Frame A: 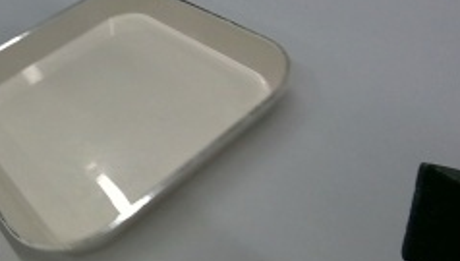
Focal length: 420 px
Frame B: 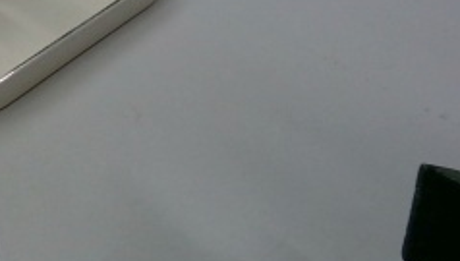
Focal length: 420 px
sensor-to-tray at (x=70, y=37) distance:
7.2 inches
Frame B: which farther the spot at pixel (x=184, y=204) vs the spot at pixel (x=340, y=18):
the spot at pixel (x=340, y=18)
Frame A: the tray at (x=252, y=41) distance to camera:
8.7 inches
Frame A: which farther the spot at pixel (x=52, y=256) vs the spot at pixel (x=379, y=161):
the spot at pixel (x=379, y=161)
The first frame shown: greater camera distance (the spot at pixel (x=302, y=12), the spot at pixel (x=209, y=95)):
the spot at pixel (x=302, y=12)
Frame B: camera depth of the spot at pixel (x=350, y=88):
7.3 inches
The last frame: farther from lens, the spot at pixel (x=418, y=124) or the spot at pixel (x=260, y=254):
the spot at pixel (x=418, y=124)
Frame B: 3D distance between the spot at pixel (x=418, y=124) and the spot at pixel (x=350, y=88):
1.1 inches
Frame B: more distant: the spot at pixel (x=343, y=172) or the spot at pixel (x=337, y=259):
the spot at pixel (x=343, y=172)
